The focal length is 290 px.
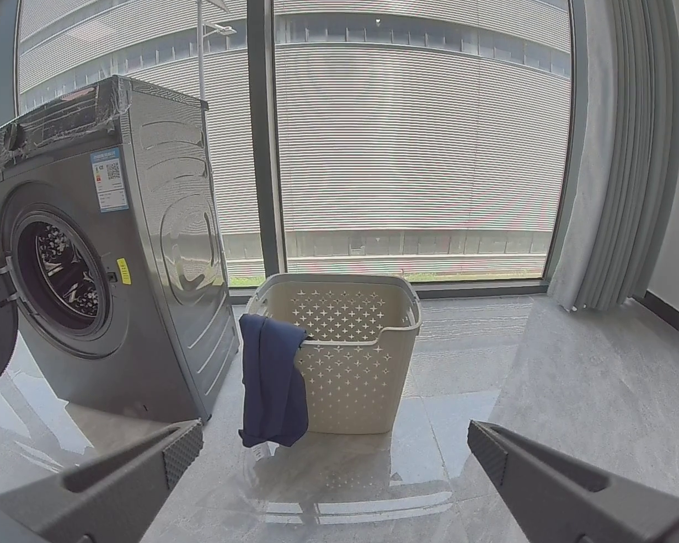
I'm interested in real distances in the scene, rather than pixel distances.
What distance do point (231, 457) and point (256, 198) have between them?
93.9 centimetres

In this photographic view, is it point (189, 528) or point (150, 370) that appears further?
point (150, 370)

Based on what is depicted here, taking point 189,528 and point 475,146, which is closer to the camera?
point 189,528

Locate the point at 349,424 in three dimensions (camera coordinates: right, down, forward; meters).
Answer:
(0.028, 0.378, 0.653)

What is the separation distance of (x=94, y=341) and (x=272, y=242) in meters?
0.722

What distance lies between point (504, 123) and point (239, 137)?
3.787ft

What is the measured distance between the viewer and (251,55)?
844 millimetres

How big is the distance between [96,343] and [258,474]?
505mm

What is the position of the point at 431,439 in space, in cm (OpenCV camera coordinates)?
(24.0, 43.2, 65.8)

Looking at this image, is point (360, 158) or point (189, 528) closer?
point (189, 528)

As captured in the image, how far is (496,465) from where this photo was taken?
0.079m

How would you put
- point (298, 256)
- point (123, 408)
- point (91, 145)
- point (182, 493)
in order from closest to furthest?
1. point (91, 145)
2. point (182, 493)
3. point (123, 408)
4. point (298, 256)

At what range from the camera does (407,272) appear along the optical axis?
54.77 inches

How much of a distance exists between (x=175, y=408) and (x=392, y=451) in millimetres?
566

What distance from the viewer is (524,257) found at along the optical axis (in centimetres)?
140.4

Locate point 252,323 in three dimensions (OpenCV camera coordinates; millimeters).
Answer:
(-167, 100, 530)

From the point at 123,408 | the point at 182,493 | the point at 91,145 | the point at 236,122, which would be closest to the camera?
the point at 91,145

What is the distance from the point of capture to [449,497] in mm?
506

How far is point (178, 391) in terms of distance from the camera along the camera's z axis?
603 mm

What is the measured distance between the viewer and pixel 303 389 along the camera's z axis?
0.552m

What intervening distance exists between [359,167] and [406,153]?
0.211 meters

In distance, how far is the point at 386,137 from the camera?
3.708 ft

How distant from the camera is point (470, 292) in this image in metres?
1.369
